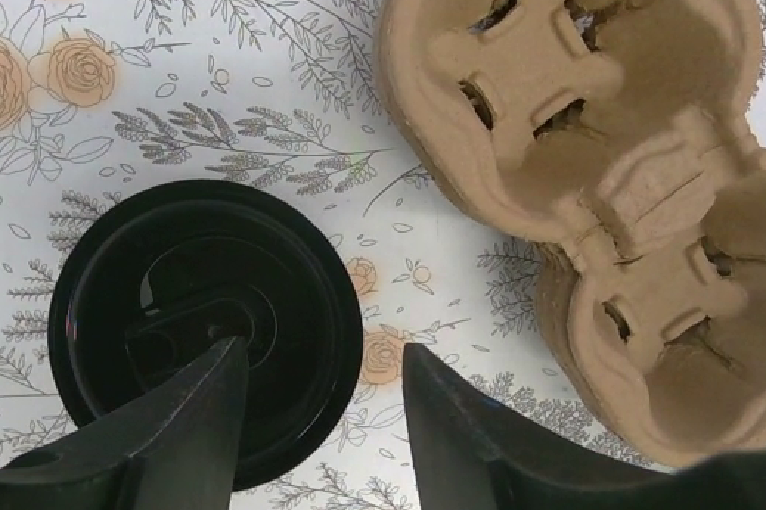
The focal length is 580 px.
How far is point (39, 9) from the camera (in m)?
0.225
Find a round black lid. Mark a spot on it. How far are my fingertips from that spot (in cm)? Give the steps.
Where the fingertips would meet: at (322, 354), depth ≈ 14.9 cm
Round black lid: at (197, 263), depth ≈ 17.8 cm
Ahead = object depth − fingertip depth = 17.8 − 14.9 = 2.9 cm
Right of the fingertips ≈ -3.9 cm
Down from the fingertips ≈ -2.4 cm
Distance = √(ahead² + right² + down²) = √(2.9² + (-3.9)² + (-2.4)²) = 5.4 cm
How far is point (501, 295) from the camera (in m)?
0.265
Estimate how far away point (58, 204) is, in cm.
24.5
